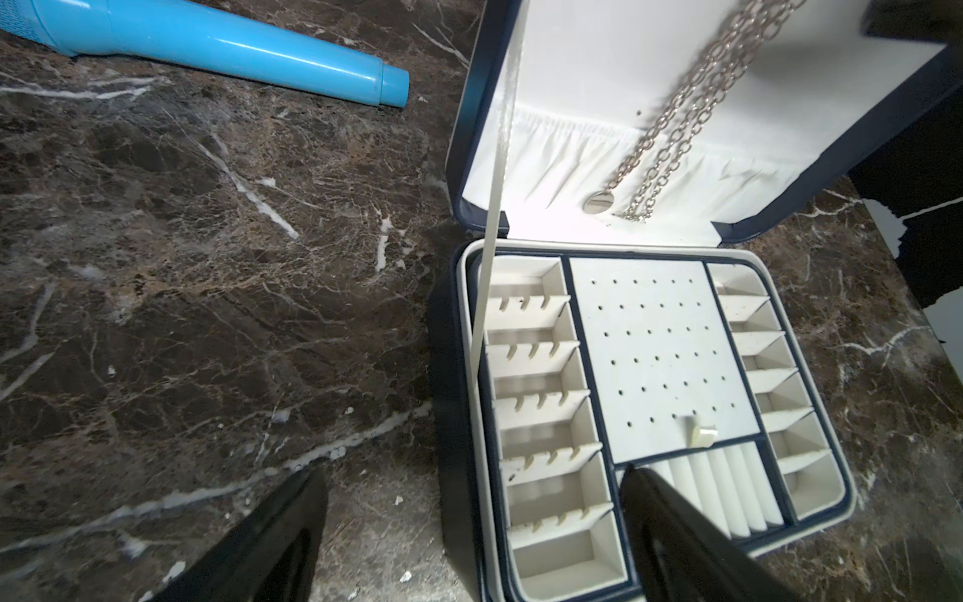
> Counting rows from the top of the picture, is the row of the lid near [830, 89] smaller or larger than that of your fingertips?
smaller
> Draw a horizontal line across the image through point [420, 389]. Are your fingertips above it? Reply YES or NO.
NO
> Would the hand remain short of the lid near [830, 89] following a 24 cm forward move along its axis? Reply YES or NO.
NO
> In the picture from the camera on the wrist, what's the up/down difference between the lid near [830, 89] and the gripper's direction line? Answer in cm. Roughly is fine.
10 up
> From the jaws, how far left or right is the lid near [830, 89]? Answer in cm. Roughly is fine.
19 to the right
